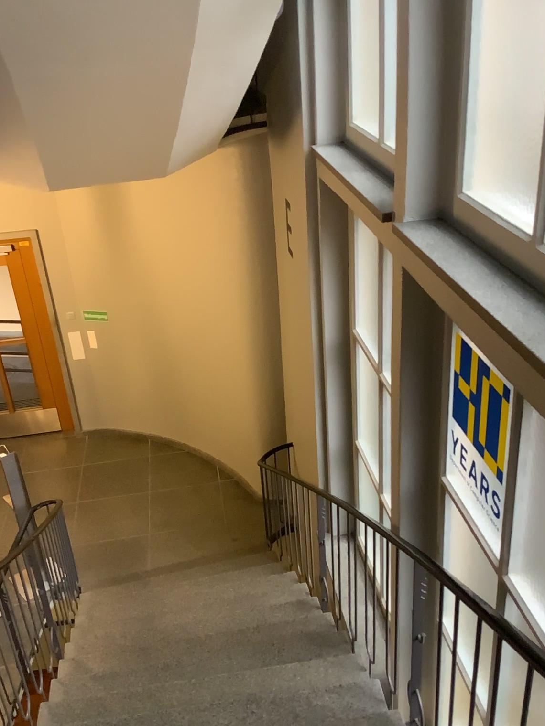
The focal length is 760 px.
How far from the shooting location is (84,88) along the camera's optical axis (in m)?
3.37

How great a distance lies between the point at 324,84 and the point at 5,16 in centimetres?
209

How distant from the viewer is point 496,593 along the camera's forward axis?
281cm

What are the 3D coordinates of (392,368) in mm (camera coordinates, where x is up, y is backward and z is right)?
(-25, -3764, 597)

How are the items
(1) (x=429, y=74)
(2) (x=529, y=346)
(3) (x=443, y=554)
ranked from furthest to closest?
(3) (x=443, y=554) → (1) (x=429, y=74) → (2) (x=529, y=346)

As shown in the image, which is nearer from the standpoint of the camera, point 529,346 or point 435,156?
point 529,346

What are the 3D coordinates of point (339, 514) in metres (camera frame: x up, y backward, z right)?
(-0.86, -4.30, 0.38)

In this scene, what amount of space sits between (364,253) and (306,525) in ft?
5.79

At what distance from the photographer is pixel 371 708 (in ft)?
10.8

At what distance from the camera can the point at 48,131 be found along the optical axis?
3.83m

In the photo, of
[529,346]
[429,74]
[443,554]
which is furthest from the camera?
[443,554]

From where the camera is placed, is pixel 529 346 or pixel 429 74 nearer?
pixel 529 346

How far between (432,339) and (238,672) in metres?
1.99

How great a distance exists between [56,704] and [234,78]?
10.5 ft

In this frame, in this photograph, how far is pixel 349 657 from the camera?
12.8 ft

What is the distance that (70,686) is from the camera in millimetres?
3849

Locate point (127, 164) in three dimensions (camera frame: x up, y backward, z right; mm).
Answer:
(1217, -4653, -885)

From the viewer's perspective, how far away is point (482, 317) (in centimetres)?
212

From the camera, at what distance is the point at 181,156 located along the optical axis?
4.81m

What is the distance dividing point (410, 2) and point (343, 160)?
64.4 inches

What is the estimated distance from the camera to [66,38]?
9.51 feet

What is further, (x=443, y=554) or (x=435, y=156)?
(x=443, y=554)

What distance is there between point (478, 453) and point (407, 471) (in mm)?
837
